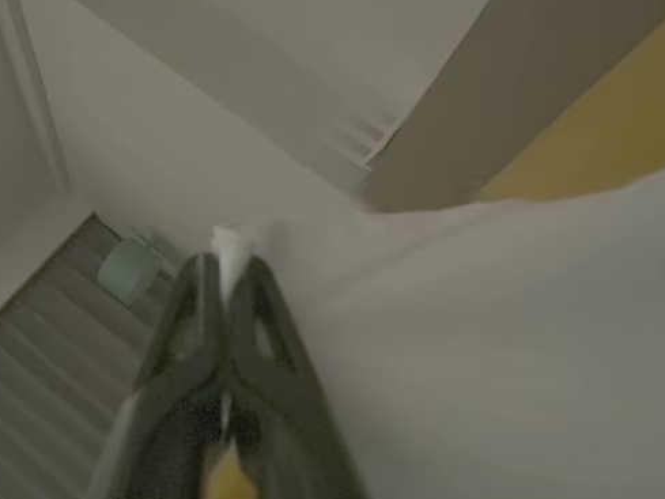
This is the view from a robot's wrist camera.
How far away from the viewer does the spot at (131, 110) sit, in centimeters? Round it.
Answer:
Somewhere near 228 centimeters.
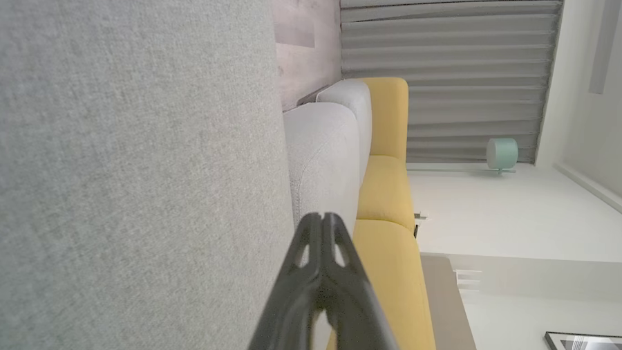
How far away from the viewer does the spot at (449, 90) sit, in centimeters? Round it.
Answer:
Somewhere near 343 centimeters.
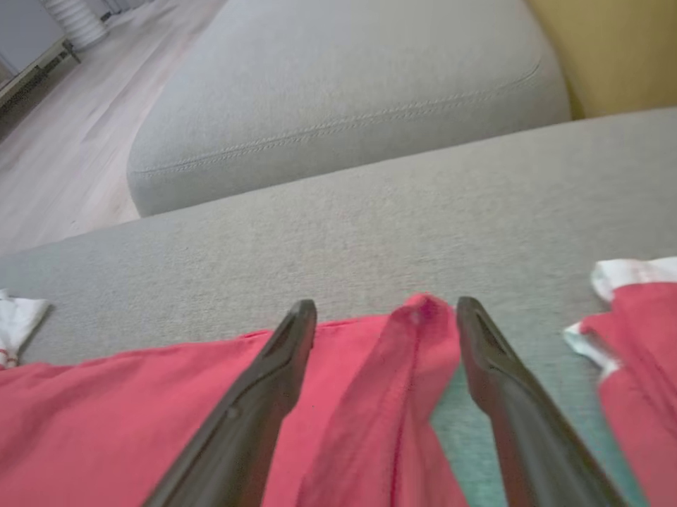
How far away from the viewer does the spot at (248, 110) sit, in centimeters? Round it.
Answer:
Somewhere near 42 centimeters.
